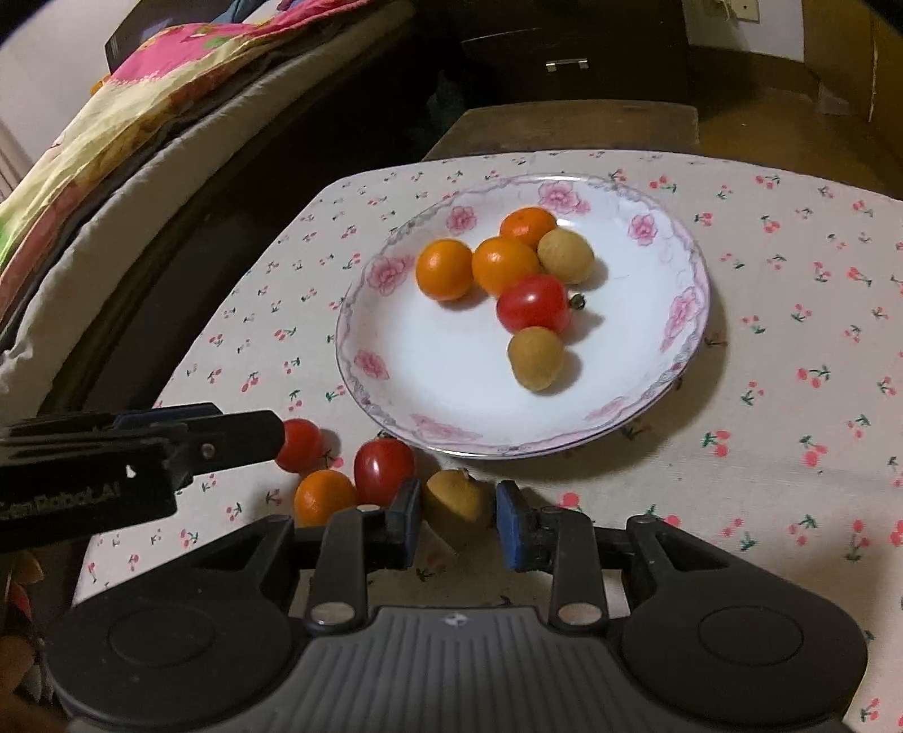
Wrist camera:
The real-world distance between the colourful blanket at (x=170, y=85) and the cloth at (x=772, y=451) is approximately 0.645m.
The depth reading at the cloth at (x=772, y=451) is 0.141m.
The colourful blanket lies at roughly 0.313m from the camera.
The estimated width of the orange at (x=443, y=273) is 0.031m.
